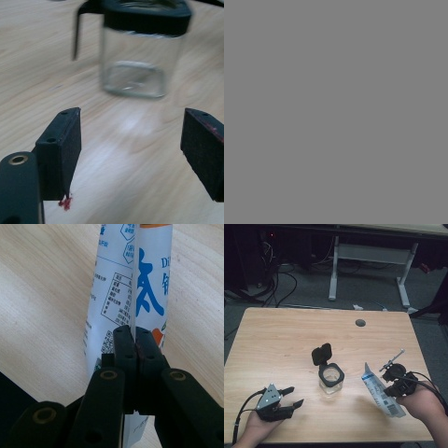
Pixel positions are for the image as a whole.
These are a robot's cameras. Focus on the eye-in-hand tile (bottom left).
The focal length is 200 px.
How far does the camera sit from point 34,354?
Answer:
21.7 cm.
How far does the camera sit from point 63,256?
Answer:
20.9 cm.
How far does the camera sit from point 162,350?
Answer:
21.7 cm.
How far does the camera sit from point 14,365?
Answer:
21.7 cm.
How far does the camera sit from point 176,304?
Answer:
21.4 cm.
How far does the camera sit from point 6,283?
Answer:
21.1 cm.
